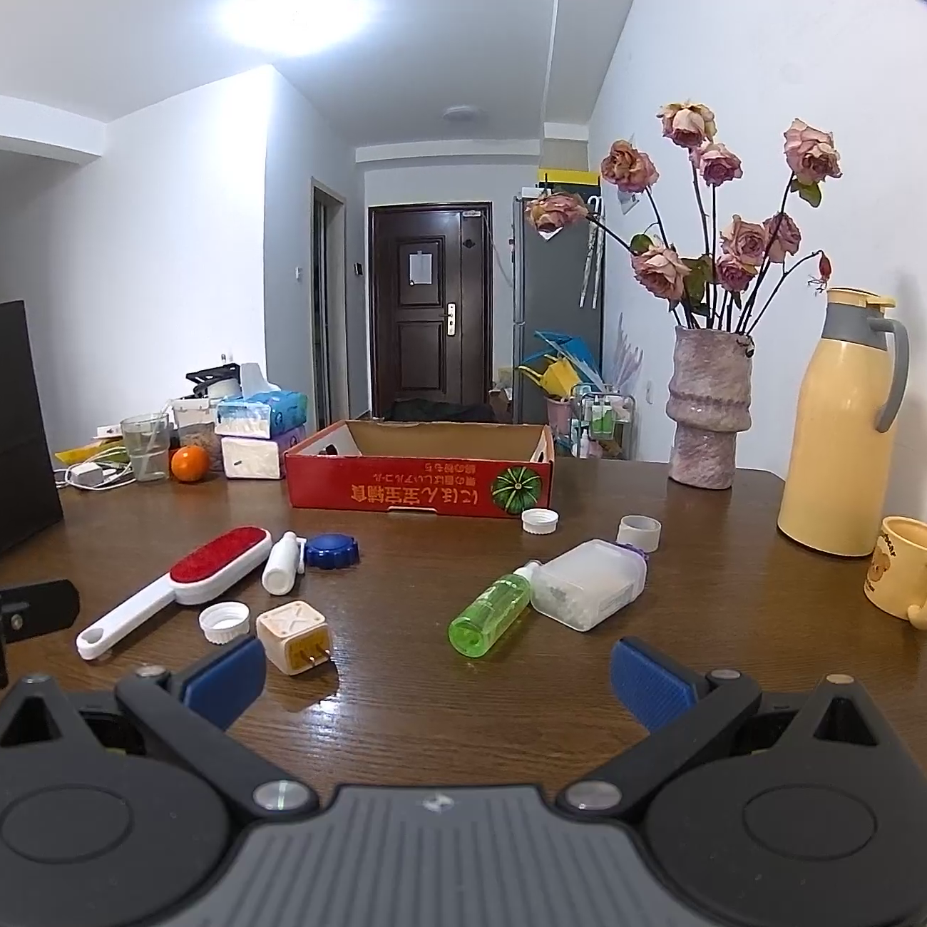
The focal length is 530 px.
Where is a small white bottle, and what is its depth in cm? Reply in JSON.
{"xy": [282, 564], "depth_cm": 45.7}
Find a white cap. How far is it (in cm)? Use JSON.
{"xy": [223, 621], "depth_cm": 38.7}
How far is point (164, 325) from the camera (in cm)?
287.5
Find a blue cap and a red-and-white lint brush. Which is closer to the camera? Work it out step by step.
Blue cap: pixel (332, 550), depth ≈ 50.7 cm
Red-and-white lint brush: pixel (182, 589), depth ≈ 41.9 cm
Depths: 41.9 < 50.7
Closer to the camera: red-and-white lint brush
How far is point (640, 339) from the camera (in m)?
2.15
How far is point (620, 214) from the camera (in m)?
2.36
